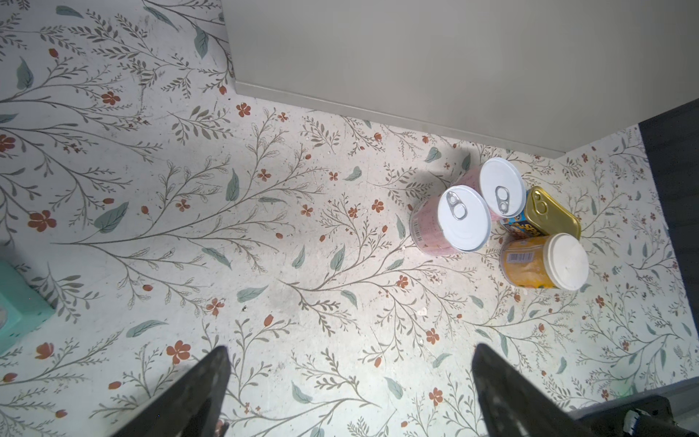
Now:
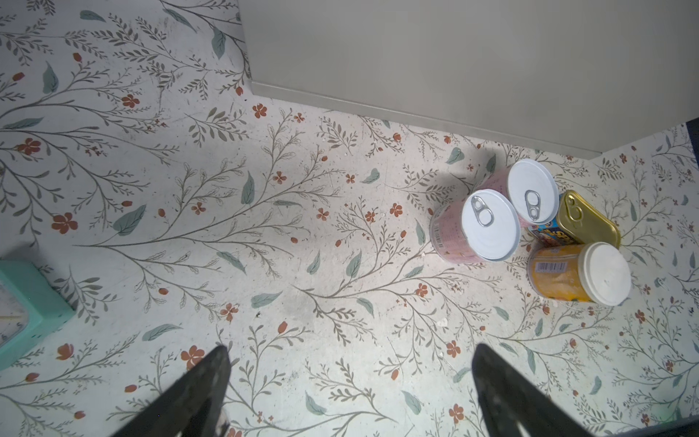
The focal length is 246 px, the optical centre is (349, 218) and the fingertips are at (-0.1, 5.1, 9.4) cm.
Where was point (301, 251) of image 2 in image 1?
[286, 246]
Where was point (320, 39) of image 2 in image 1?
[303, 42]
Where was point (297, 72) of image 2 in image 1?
[280, 73]
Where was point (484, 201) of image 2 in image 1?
[458, 197]
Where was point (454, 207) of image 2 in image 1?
[432, 202]
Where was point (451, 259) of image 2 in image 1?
[430, 251]
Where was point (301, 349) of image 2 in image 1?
[287, 341]
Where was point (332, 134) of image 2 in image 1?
[315, 133]
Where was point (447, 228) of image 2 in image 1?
[425, 222]
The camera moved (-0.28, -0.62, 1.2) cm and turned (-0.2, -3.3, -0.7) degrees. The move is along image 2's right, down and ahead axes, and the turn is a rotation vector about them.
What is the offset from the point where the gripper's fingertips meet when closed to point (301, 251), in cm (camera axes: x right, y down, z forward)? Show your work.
In image 1: (286, 246)
Lens distortion: small
Without the rotation = (286, 246) rotated by (0.2, 3.3, 0.7) degrees = (301, 244)
Parallax in y = 244 − 251 = -7 px, too small to triangulate
Depth by eye ≈ 27.1 cm
Right of the camera ≈ -5.3 cm
Down from the camera ≈ 3.4 cm
Offset = (right, down, depth) − fingertips = (-5.3, 3.4, 27.1) − (-0.1, 5.1, 9.4) = (-5.2, -1.7, 17.7) cm
Is that point where the fingertips would close? no
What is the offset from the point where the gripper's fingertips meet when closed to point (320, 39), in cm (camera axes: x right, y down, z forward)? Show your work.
In image 1: (303, 42)
Lens distortion: small
Without the rotation = (303, 42) rotated by (0.2, 3.3, 0.7) degrees = (320, 42)
Parallax in y = 42 − 39 = 3 px, too small to triangulate
Depth by eye ≈ 21.9 cm
Right of the camera ≈ -2.6 cm
Down from the camera ≈ -15.0 cm
Offset = (right, down, depth) − fingertips = (-2.6, -15.0, 21.9) − (-0.1, 5.1, 9.4) = (-2.5, -20.1, 12.5) cm
Is that point where the fingertips would close? no
